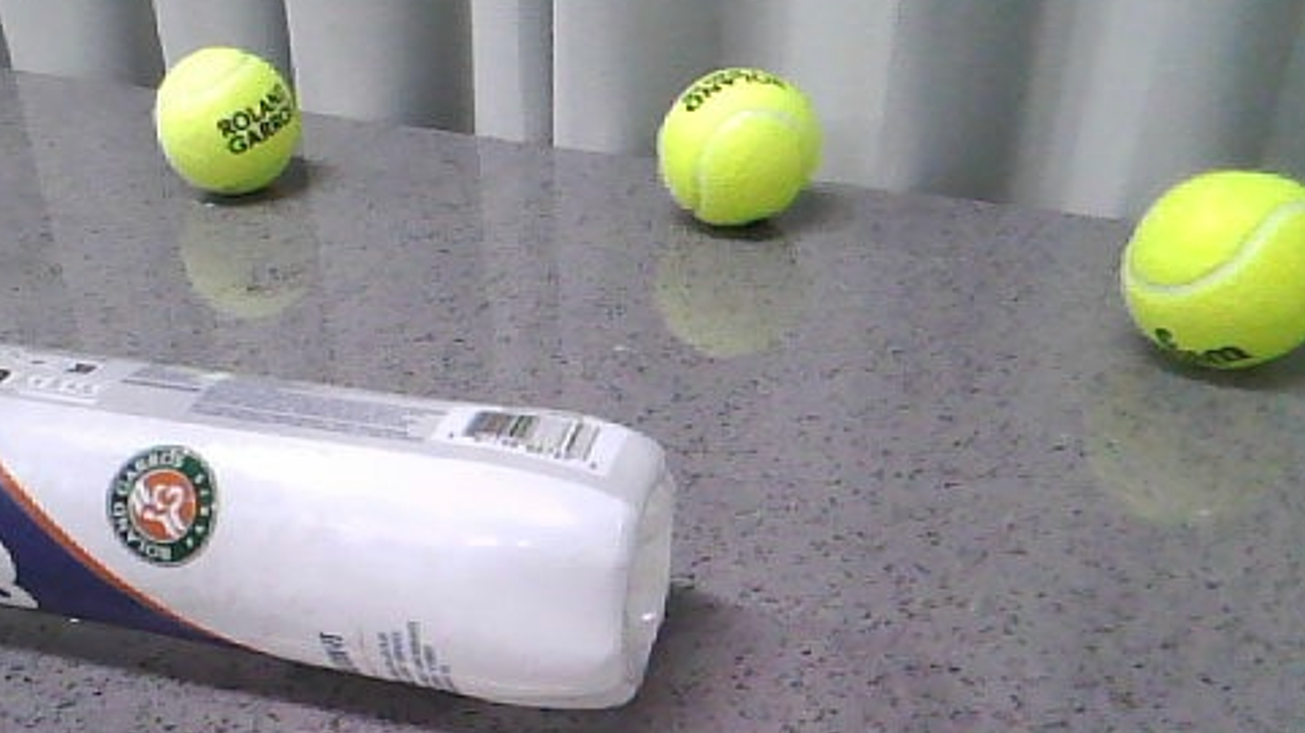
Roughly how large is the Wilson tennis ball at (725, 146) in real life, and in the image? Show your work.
Physical size ≈ 7.0 cm
Edge pixels: (657, 146), (820, 146)
Apparent size = 820 − 657 = 163 px
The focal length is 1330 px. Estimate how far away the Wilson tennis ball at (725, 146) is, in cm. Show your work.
Depth = focal length × physical size ÷ apparent size = 1330 × 7.0 ÷ 163 = 57.1 cm
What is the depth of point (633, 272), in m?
0.57
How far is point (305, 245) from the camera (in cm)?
60.9
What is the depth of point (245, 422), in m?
0.32
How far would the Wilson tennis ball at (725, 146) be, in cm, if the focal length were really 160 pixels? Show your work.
Depth = focal length × physical size ÷ apparent size = 160 × 7.0 ÷ 163 = 6.9 cm
